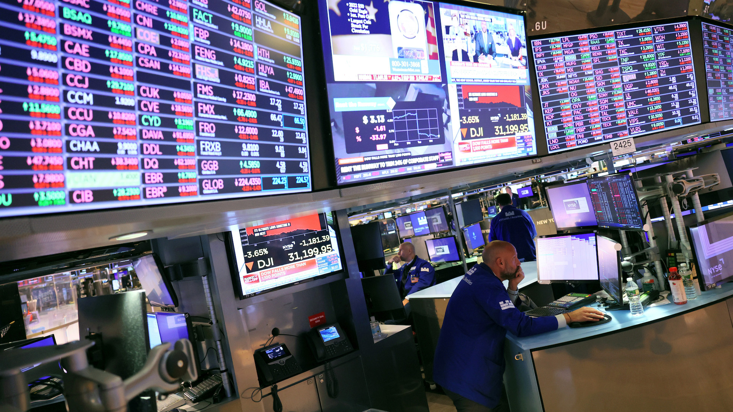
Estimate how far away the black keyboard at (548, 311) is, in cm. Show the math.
Opposite edges: (524, 312), (566, 310)
Physical size ≈ 27.7 cm
Size in pixels = √((566 - 524)² + (312 - 310)²) = 42 px
Focal length ≈ 430 px
Distance = focal length × physical size / size in pixels = 430 × 27.7 / 42 = 283.6 cm
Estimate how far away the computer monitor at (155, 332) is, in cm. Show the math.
Opposite edges: (149, 312), (153, 347)
Physical size ≈ 25.0 cm
Size in pixels = √((153 - 149)² + (347 - 312)²) = 35 px
Distance = focal length × physical size / size in pixels = 430 × 25.0 / 35 = 307.1 cm
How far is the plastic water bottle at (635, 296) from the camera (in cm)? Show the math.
Opposite edges: (628, 277), (638, 316)
Physical size ≈ 23.8 cm
Size in pixels = √((638 - 628)² + (316 - 277)²) = 40 px
Distance = focal length × physical size / size in pixels = 430 × 23.8 / 40 = 255.8 cm
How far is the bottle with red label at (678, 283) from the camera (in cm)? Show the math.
Opposite edges: (671, 267), (681, 304)
Physical size ≈ 22.7 cm
Size in pixels = √((681 - 671)² + (304 - 267)²) = 38 px
Distance = focal length × physical size / size in pixels = 430 × 22.7 / 38 = 256.9 cm
